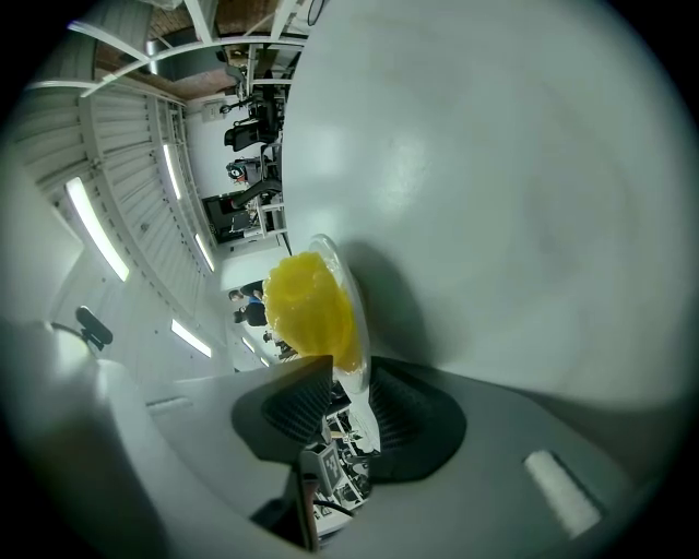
Estimate how far from the lens the surface at (220, 272) is.
roughly 4.08 m
Measure the surface at (203, 221) to the surface at (220, 272), straight line.
roughly 1.65 m
Depth to the surface at (238, 174), please.
roughly 2.08 m
Measure the surface at (245, 161) to the surface at (215, 323), straight line.
roughly 3.81 m
Relative to the camera, is the surface at (215, 368) farther off than the surface at (215, 323)? (yes/no)
no
What's the camera's distance to the surface at (203, 221)?
roughly 3.76 m
Estimate depth: the surface at (245, 161).
roughly 2.00 m
Report the depth value at the surface at (223, 323).
roughly 3.94 m
